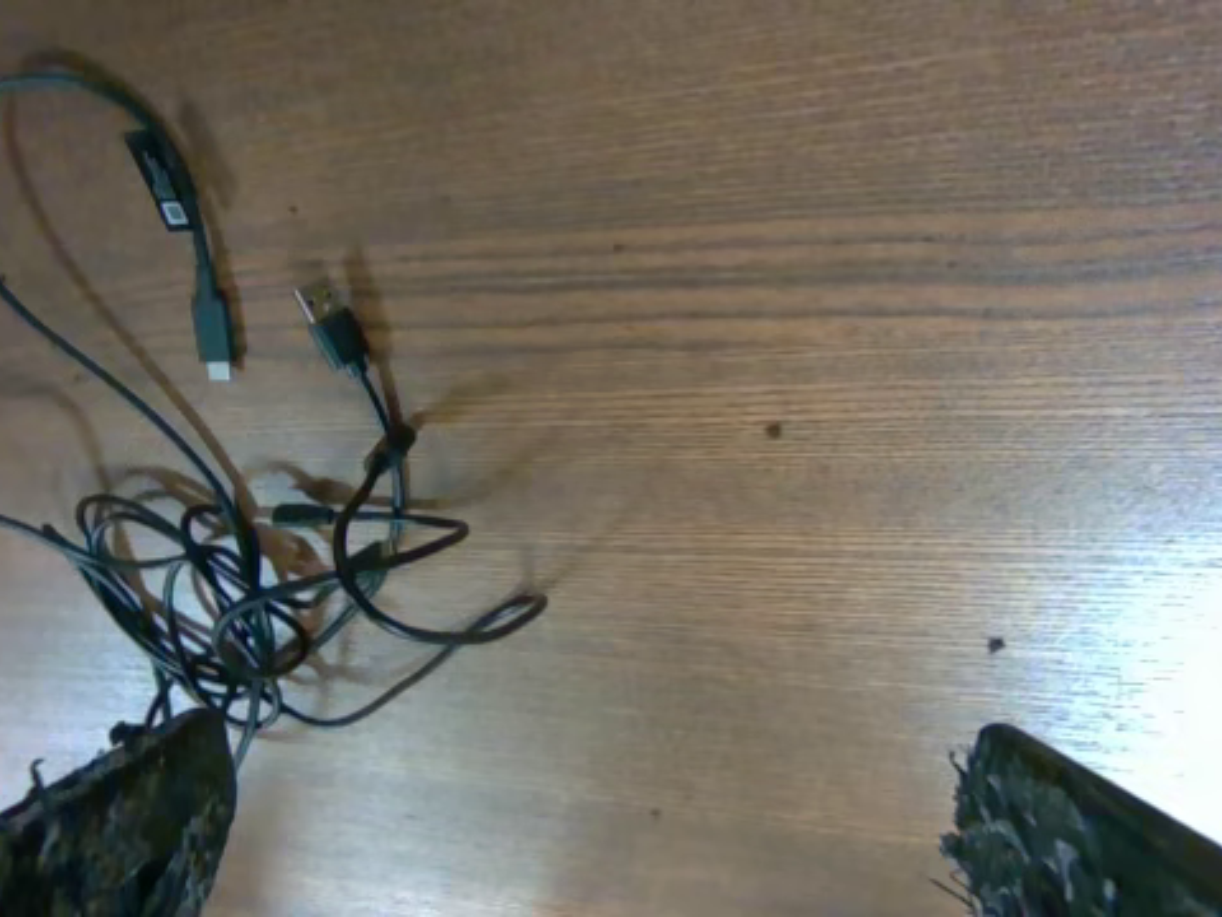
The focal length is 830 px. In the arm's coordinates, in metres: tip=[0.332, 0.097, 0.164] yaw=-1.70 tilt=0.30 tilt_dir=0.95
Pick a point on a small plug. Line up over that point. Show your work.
Small plug: at (334, 322)
Spot straight below the gripper: (758, 418)
Gap right in the image: about -0.141 m
Gap up in the image: about 0.024 m
Image right, in the arm's axes = (cos(yaw), sin(yaw)) = (cos(-1.70), sin(-1.70)) = (-0.129, -0.992)
Image up, in the arm's axes = (-sin(yaw), cos(yaw)) = (0.992, -0.129)
Move = gap right * image right + gap up * image up = -0.141 * (-0.129, -0.992) + 0.024 * (0.992, -0.129) = (0.042, 0.137) m
Target = tip + move = (0.332, 0.097) + (0.042, 0.137) = (0.374, 0.234) m
Distance to move = sqrt(0.042^2 + 0.137^2) = 0.143 m
Lined up to begin with (within 0.02 m)? 0.143 >= 0.02, so no
